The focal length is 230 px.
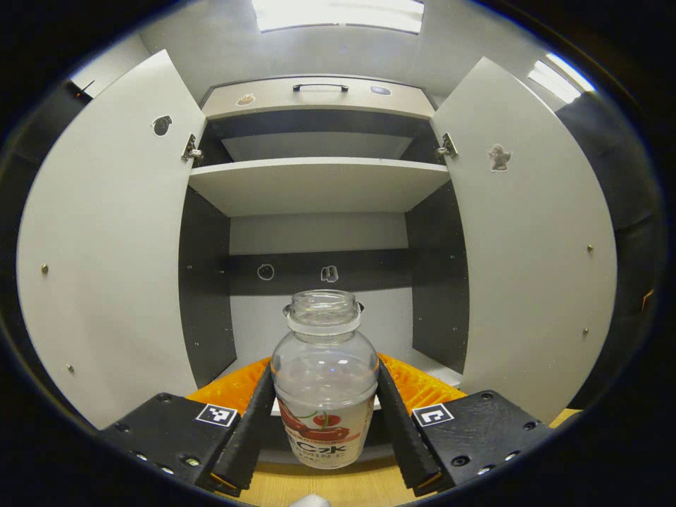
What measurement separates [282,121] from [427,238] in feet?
1.361

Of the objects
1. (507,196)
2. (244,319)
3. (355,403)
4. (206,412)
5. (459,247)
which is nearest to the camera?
(206,412)

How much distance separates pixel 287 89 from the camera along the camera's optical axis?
1.088 ft

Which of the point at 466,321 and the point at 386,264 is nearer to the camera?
the point at 466,321

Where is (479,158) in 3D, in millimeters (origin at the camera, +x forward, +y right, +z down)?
(264, 212, -163)

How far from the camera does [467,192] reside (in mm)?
314

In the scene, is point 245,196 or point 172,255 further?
point 245,196

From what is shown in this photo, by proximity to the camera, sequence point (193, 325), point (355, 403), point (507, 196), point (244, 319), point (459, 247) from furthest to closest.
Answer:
point (244, 319), point (459, 247), point (193, 325), point (507, 196), point (355, 403)

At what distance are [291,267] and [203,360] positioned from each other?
0.319 metres

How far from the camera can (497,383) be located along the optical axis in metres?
0.215

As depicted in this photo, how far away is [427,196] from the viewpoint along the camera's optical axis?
466 millimetres

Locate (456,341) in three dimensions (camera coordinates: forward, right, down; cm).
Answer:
(35.8, 22.5, 18.7)

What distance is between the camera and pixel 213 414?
5.9 centimetres

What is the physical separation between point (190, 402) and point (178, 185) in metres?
0.312

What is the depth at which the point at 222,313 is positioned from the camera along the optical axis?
448 millimetres

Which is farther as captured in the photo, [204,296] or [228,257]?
[228,257]

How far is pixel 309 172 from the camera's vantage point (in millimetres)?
341

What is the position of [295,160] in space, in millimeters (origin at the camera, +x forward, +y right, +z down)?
(314, -63, -159)

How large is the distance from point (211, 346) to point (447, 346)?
473 mm

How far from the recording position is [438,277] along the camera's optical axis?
44.2 centimetres

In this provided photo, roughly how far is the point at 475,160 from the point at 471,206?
0.086 meters

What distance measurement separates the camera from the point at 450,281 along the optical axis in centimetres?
39.6

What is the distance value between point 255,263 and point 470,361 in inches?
20.46
